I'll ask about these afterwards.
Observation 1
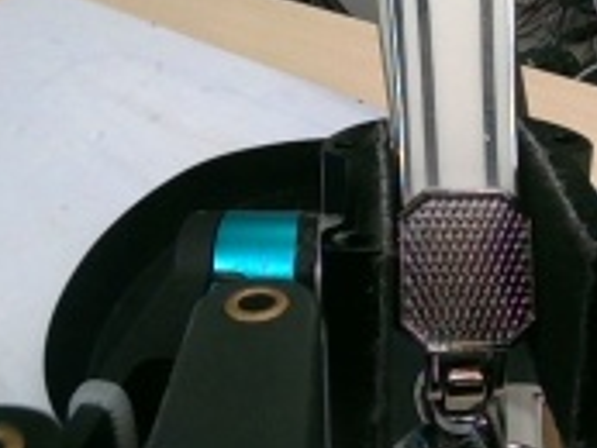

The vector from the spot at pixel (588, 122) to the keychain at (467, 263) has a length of 29.7 centimeters.
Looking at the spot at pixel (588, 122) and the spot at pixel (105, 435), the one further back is the spot at pixel (588, 122).
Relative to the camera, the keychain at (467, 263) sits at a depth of 8.6 centimeters.
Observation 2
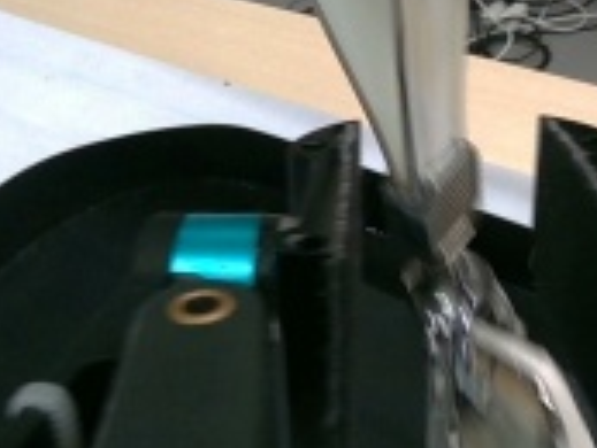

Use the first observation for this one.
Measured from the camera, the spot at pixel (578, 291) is 7.3 centimeters away.
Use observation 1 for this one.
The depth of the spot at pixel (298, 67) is 46.1 centimeters.
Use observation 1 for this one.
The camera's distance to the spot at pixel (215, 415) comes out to 5.7 centimeters.
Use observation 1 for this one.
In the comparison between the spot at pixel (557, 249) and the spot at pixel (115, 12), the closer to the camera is the spot at pixel (557, 249).
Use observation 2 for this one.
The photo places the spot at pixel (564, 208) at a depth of 9.5 centimeters.
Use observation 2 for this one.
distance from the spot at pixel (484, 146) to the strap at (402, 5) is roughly 22.9 centimeters
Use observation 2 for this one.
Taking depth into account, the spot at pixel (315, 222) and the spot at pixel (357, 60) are 3.0 centimeters apart.
